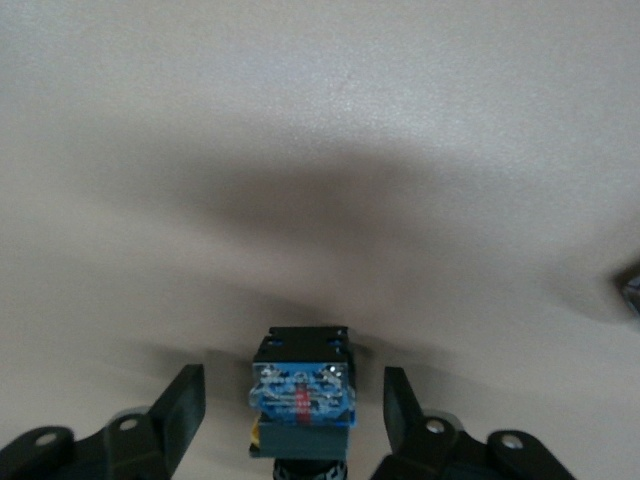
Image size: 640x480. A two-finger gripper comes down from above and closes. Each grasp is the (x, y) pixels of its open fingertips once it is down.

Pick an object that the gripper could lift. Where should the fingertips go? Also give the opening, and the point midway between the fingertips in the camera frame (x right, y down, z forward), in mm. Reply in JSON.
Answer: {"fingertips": [[232, 378], [382, 375]], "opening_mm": 60, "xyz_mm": [-7, 54, 154]}

